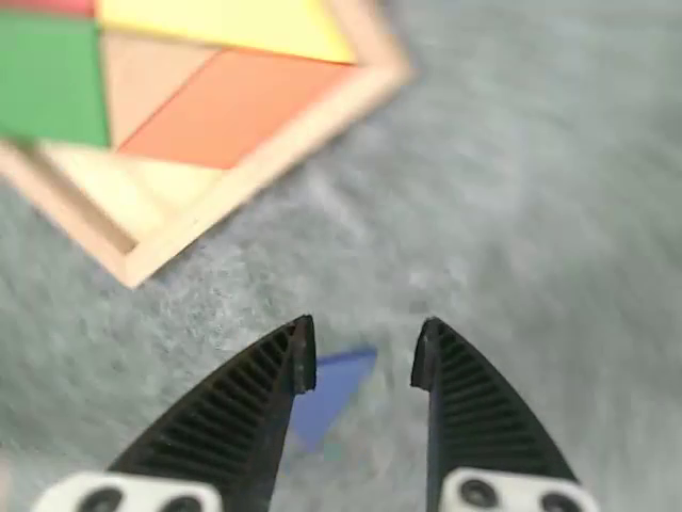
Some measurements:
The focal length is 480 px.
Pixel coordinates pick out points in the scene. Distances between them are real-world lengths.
The distance from point (102, 404) to point (380, 203) is 16 centimeters.
Measured from the camera, point (71, 330) is 20 centimeters away.
Point (68, 124) is at a depth of 15 centimeters.
